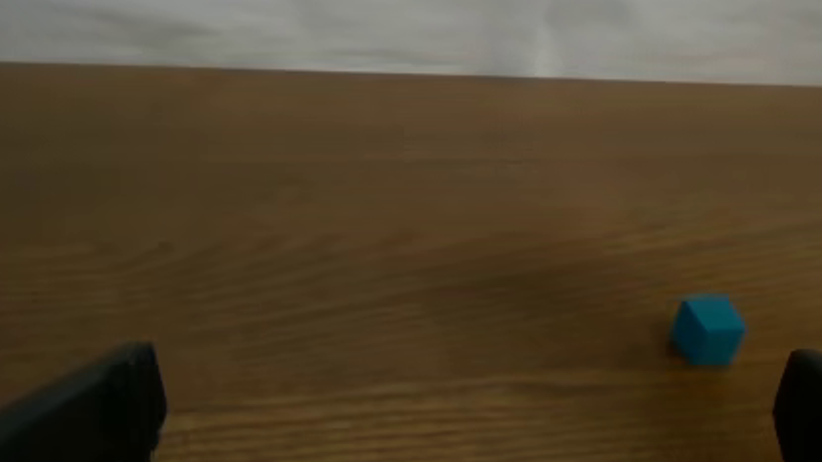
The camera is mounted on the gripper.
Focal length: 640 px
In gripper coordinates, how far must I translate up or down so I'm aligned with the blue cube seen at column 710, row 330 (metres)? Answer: Move the gripper 0.163 metres down.
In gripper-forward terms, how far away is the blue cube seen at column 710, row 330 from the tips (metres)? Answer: 0.200 metres more.
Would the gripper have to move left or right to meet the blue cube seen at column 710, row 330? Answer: Looks like right.
